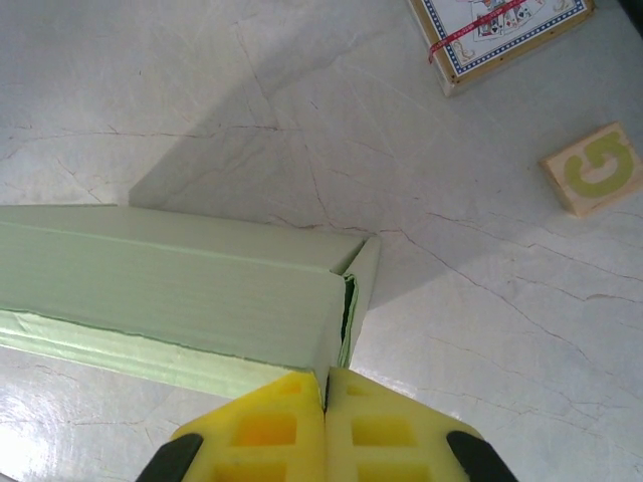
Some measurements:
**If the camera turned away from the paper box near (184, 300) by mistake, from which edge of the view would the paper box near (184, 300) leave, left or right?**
Left

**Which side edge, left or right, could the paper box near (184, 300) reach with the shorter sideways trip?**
Left

